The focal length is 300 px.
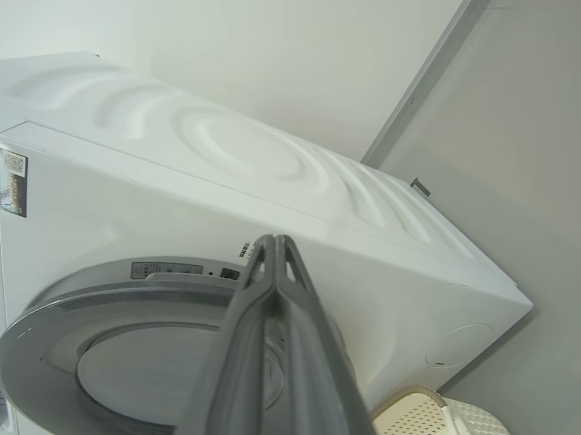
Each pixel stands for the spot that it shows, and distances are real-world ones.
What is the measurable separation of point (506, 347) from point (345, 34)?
71.9 cm

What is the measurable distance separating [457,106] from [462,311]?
2.149 ft

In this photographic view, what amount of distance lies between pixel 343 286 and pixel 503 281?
0.278m

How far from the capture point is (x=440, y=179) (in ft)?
2.559

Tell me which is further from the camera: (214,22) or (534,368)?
(214,22)

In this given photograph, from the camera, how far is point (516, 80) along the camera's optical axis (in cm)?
69.2

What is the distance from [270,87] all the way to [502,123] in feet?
1.743

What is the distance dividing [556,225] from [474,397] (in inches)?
12.07

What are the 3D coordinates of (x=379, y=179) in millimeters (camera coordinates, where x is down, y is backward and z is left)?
(-82, -666, -190)

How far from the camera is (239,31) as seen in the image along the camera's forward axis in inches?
28.01

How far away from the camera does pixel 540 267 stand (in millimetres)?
484

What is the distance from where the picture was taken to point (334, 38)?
2.416 feet

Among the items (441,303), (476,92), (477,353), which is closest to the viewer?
(441,303)

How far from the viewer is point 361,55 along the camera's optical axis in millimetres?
758

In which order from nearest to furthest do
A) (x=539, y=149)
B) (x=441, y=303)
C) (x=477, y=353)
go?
(x=441, y=303) → (x=477, y=353) → (x=539, y=149)

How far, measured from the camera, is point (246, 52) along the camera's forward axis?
0.734 metres

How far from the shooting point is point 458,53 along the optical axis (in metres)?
0.773

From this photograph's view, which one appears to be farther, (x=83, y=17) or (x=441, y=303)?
(x=83, y=17)

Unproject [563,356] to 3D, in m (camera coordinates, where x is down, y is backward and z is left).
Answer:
(0.189, -0.403, -0.370)

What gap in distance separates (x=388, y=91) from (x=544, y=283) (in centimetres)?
56.1

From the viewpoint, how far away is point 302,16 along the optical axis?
0.707 metres

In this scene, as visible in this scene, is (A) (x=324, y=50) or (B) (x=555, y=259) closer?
(B) (x=555, y=259)

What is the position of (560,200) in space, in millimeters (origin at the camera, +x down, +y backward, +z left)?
(-27, -502, -434)
